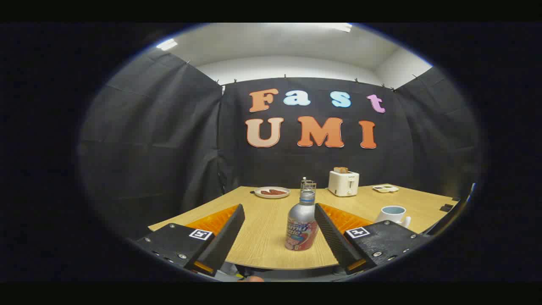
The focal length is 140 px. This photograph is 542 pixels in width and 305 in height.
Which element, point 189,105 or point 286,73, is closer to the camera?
point 189,105

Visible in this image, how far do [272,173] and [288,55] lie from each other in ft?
4.487

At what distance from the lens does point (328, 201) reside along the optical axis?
61.1cm

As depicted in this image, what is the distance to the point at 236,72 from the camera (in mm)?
1118

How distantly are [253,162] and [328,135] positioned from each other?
551 mm

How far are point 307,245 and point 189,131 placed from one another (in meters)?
0.909

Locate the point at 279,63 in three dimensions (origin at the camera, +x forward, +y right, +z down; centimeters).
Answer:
(106.6, 5.9, -107.2)

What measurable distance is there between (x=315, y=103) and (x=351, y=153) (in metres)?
0.472

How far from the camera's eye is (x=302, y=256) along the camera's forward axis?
209mm

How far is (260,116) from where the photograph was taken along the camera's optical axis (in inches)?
37.48

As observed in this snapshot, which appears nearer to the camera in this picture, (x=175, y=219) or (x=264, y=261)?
(x=264, y=261)

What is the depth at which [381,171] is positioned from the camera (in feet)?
2.550

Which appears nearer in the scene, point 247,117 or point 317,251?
point 317,251

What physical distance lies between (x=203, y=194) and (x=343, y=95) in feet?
4.335

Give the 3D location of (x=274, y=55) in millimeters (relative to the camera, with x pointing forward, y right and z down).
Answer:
(1082, 14, -1253)

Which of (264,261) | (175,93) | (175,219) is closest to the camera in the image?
(264,261)

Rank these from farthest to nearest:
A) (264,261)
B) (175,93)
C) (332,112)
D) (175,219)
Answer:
(332,112) → (175,93) → (175,219) → (264,261)

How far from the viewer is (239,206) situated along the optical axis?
5.17 inches

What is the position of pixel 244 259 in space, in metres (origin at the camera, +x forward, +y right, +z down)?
(0.197, -0.056, 0.231)

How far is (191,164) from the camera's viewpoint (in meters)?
0.807

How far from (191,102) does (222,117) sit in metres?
0.304

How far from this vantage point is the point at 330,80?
865 millimetres

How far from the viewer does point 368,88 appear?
80.5cm
